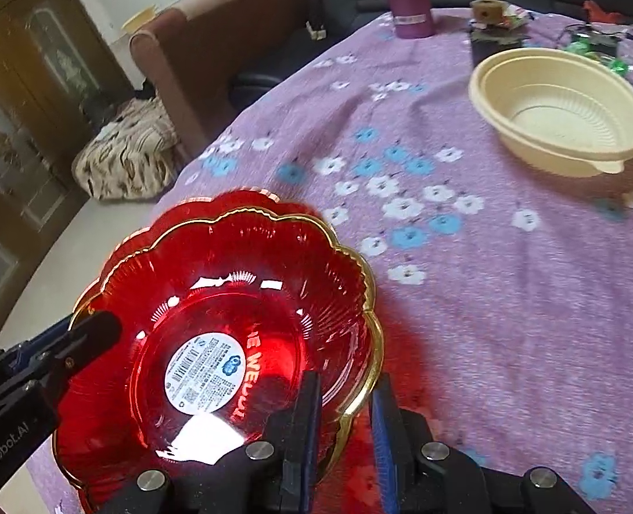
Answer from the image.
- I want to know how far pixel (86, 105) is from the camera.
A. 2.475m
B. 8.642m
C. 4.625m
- A. 2.475m
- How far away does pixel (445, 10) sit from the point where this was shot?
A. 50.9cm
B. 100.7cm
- A. 50.9cm
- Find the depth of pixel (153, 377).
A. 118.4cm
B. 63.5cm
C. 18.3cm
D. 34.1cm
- C. 18.3cm
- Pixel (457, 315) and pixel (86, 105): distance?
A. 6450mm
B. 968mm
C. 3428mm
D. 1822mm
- C. 3428mm
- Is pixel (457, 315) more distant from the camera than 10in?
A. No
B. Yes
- A. No
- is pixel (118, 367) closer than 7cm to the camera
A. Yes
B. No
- B. No
